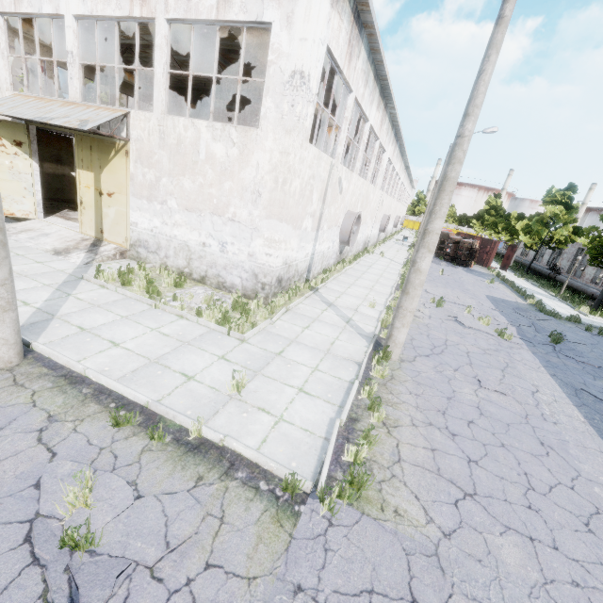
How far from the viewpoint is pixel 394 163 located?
2916 cm

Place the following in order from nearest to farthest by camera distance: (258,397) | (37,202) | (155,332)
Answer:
(258,397), (155,332), (37,202)

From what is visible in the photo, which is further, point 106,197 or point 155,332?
point 106,197

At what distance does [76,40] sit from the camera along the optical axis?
10.8 meters

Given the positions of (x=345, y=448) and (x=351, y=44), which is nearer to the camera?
(x=345, y=448)

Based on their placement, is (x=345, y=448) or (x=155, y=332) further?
(x=155, y=332)

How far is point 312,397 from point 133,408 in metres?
3.29

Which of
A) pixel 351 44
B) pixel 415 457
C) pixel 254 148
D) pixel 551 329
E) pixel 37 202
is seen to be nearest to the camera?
pixel 415 457

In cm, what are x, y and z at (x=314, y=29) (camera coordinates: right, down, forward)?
(33, -712, 789)

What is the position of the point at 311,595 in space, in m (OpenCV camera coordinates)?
(0.10, 3.10, 3.17)

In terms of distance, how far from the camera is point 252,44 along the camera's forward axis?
1029 cm

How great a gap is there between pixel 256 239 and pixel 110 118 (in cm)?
629

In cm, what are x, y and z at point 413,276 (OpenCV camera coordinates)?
(288, -64, 778)

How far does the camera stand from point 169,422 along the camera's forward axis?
4.93 m

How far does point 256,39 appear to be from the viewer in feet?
33.5

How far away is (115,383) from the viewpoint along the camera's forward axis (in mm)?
5312

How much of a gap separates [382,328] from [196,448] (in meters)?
7.66

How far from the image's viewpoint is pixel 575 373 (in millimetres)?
10297

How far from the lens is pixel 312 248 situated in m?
13.2

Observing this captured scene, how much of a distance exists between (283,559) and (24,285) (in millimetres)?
9648

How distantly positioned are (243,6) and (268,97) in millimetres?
2411

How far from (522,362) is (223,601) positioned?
11126 mm

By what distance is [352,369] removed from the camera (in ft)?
25.1
